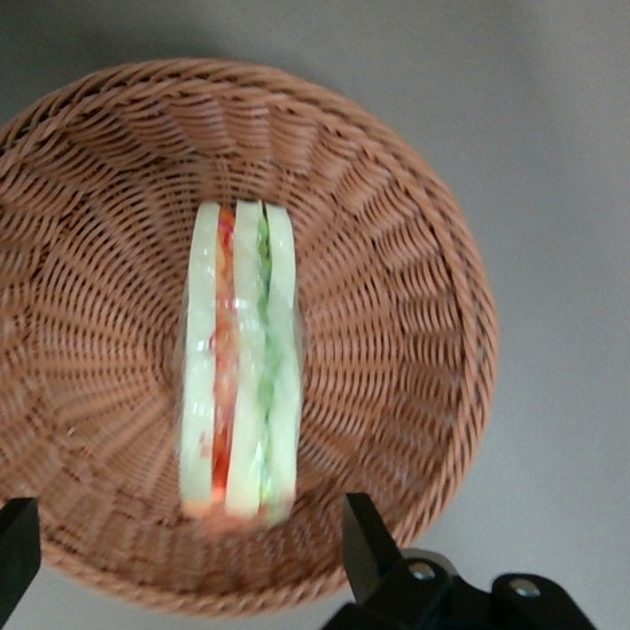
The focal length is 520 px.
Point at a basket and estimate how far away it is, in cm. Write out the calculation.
Location: (7, 310)
Opposite edges: (104, 590), (307, 82)
Apparent size = sqrt((307 - 104)**2 + (590 - 82)**2) = 547 px
Physical size ~ 29.2 cm
Distance from the camera = focal length * physical size / apparent size = 520 * 29.2 / 547 = 27.8 cm
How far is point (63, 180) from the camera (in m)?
0.270
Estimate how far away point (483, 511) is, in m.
0.338
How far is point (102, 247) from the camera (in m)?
0.291
